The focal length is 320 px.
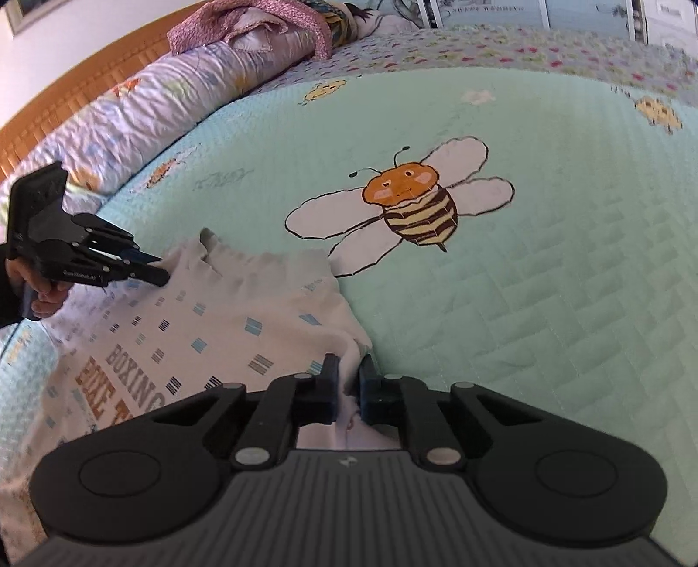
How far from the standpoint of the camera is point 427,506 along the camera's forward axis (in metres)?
0.044

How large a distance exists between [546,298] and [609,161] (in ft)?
0.562

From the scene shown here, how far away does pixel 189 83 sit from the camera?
69.9 cm

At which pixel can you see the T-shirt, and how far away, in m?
(244, 314), 0.188 m

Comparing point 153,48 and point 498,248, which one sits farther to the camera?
point 153,48

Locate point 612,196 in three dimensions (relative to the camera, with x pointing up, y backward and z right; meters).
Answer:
(0.066, -0.176, 0.191)

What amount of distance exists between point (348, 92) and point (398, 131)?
23.9 centimetres

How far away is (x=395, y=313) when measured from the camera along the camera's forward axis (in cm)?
17.5

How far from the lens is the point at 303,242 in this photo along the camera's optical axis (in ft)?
0.799

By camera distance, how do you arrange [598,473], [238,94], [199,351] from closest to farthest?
[598,473] < [199,351] < [238,94]

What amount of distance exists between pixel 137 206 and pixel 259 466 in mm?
595

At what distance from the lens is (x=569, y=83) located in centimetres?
32.1

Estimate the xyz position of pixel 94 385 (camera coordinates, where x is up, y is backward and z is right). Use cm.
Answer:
(-9.0, -21.3, -23.1)

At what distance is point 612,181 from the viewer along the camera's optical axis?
0.604 ft

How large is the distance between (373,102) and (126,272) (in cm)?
38.8

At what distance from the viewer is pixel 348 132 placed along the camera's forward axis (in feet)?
1.197

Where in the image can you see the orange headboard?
[53, 113]

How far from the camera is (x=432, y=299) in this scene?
17.3 cm

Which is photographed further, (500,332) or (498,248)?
(498,248)
